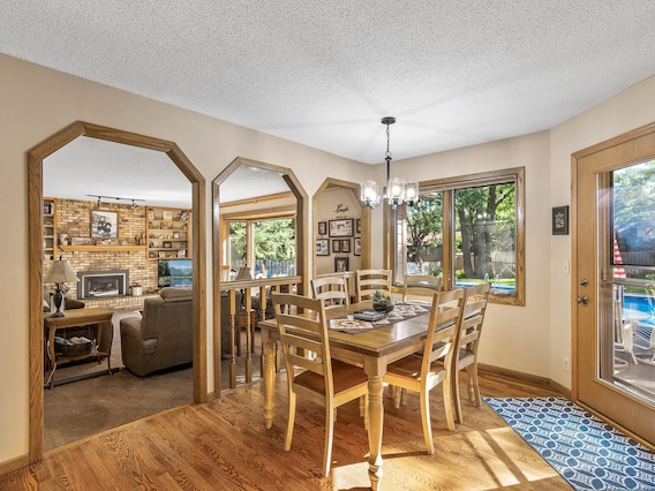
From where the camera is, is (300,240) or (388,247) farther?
(388,247)

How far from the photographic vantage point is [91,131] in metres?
2.59

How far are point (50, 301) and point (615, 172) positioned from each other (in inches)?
245

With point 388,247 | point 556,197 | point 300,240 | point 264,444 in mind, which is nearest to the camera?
point 264,444

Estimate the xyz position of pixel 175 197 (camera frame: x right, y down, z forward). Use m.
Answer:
(-3.31, -1.05, 8.08)

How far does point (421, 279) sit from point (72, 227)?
8024mm

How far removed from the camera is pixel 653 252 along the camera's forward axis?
243cm

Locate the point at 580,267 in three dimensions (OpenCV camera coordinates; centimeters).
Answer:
(214, 19, 304)

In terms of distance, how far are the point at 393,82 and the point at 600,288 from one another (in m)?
2.28

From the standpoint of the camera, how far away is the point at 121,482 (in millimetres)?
2110

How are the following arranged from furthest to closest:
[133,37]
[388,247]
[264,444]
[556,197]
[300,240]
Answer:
1. [388,247]
2. [300,240]
3. [556,197]
4. [264,444]
5. [133,37]

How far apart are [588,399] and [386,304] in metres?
1.83

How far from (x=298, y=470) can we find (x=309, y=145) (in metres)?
3.16

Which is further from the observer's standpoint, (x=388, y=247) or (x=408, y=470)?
(x=388, y=247)

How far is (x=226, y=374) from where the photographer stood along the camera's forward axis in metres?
3.90

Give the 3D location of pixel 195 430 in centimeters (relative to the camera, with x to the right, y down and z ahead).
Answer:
(-96, 135, 269)

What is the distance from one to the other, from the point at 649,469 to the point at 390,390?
1.80m

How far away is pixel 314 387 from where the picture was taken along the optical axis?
2282 mm

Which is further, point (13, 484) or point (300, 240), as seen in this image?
point (300, 240)

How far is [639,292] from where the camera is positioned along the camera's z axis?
2538mm

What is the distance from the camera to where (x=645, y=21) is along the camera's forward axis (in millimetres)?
1819

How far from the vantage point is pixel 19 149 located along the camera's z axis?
7.43 ft

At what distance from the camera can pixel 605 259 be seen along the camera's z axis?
2800 mm
